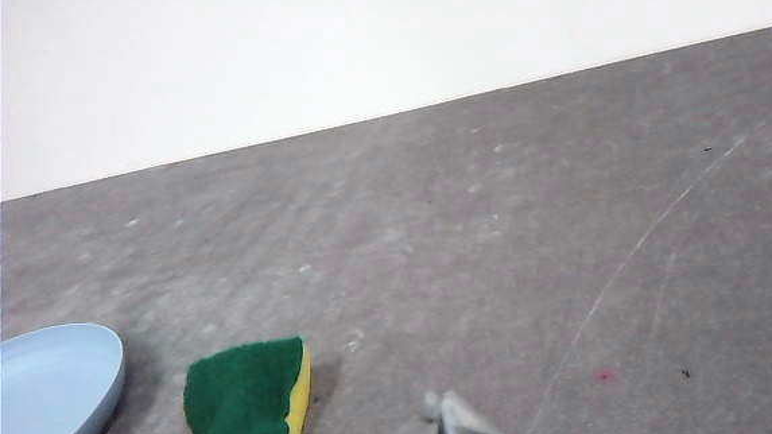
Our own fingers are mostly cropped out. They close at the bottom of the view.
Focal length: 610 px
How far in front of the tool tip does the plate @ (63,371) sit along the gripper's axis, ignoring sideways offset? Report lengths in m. 0.267 m
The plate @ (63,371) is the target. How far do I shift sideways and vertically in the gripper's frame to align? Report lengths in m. left 0.265 m, down 0.133 m
